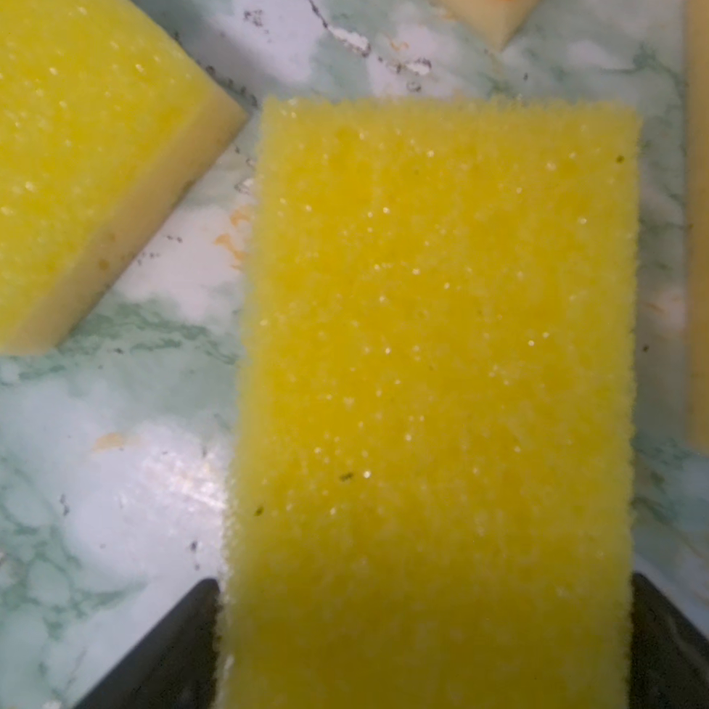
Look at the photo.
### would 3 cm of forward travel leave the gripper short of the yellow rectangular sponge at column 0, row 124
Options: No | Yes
Yes

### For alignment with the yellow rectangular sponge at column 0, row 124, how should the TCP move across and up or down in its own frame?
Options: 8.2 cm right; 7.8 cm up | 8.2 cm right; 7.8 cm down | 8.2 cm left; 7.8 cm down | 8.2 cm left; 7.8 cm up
8.2 cm left; 7.8 cm up

